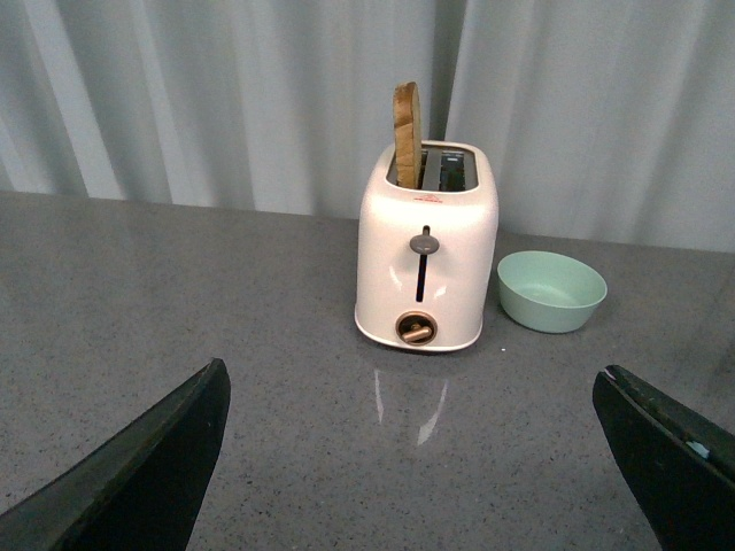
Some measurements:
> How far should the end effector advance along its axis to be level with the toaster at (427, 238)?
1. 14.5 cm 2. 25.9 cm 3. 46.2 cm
2
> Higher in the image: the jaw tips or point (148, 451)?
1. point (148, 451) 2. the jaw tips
2
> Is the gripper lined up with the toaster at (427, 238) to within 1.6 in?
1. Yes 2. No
2
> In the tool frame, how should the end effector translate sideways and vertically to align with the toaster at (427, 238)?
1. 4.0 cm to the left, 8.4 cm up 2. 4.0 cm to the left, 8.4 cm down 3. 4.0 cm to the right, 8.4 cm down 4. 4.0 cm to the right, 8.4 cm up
3
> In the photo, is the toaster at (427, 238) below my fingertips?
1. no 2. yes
1
